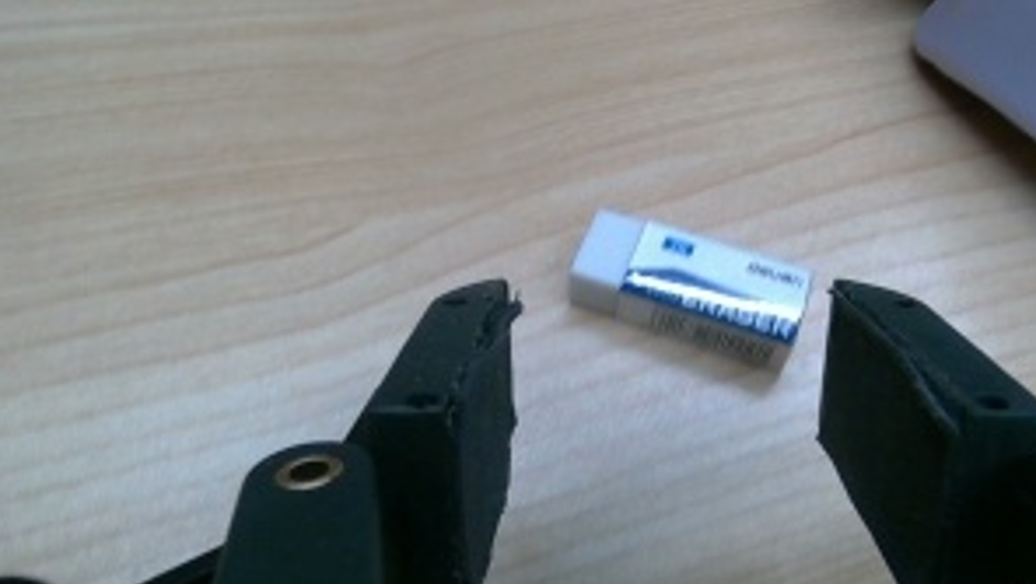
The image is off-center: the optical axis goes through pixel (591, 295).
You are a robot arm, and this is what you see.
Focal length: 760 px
Q1. Roughly where is the eraser relative to the camera, in centimetres? Use x right, y down, z forward for the axes and give x, y, z.
A1. (1.8, -0.1, 13.8)

